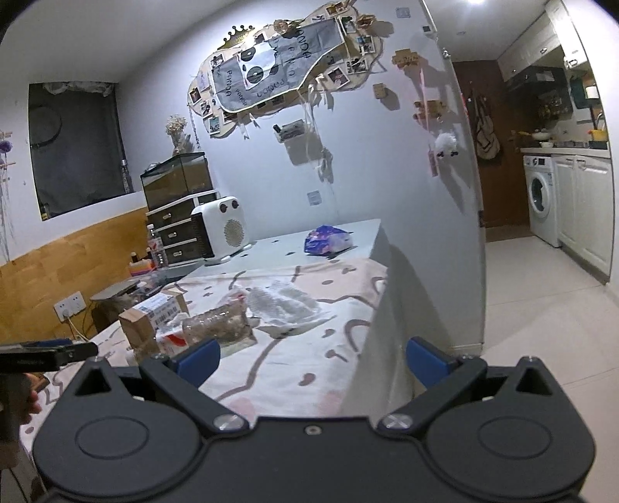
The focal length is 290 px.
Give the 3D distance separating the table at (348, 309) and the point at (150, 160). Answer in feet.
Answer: 5.1
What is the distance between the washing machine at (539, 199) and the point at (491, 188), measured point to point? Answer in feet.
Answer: 2.2
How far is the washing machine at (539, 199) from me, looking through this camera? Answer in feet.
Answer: 6.9
